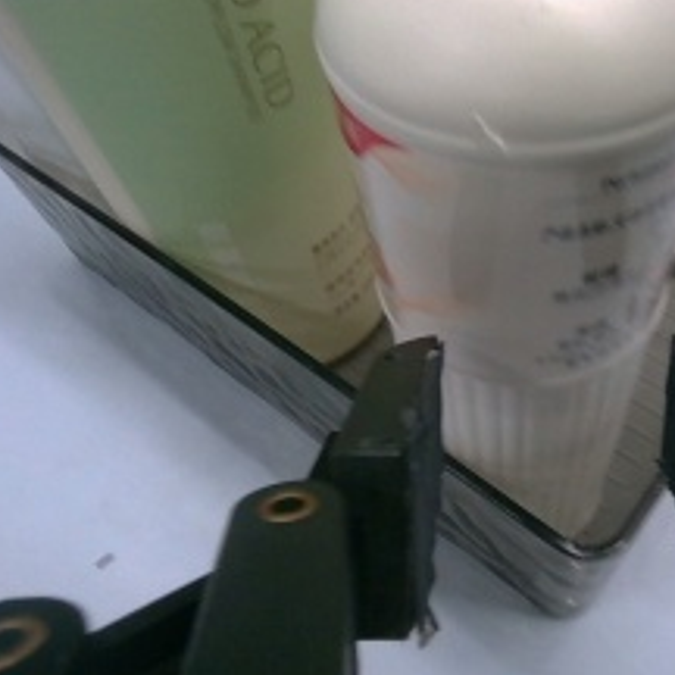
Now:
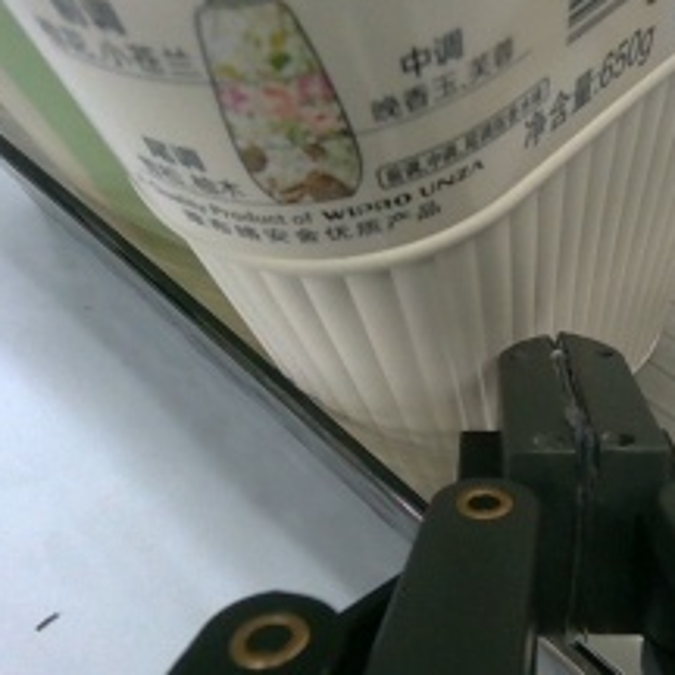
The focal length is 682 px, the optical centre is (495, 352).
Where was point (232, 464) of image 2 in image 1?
[241, 442]
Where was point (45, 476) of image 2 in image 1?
[94, 458]
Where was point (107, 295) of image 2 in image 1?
[137, 323]
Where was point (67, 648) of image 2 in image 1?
[119, 580]
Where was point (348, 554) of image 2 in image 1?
hidden
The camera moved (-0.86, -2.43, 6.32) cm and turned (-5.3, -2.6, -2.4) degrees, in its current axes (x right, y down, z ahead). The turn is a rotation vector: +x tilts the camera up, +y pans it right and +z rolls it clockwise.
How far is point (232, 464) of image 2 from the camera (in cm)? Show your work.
In image 1: (241, 442)
Lens distortion: small
With the camera's turn undone = (241, 442) rotated by (5.3, 2.6, 2.4) degrees = (275, 368)
Disparity in y = 368 - 464 = -96 px
Pixels from centre = 368 - 352 = 16 px
Depth = (focal length * move down - pixels from centre * move ahead) / disparity = (682 * (-2.43) - 16 * 6.32) / (-96) = (-1657.26 - 101.12) / (-96) = -1758.38 / (-96) = 18.3 cm
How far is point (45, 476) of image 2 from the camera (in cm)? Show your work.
In image 1: (94, 458)
Lens distortion: small
With the camera's turn undone = (94, 458) rotated by (5.3, 2.6, 2.4) degrees = (135, 377)
Disparity in y = 377 - 476 = -99 px
Pixels from centre = 377 - 352 = 25 px
Depth = (focal length * move down - pixels from centre * move ahead) / disparity = (682 * (-2.43) - 25 * 6.32) / (-99) = (-1657.26 - 158) / (-99) = -1815.26 / (-99) = 18.3 cm
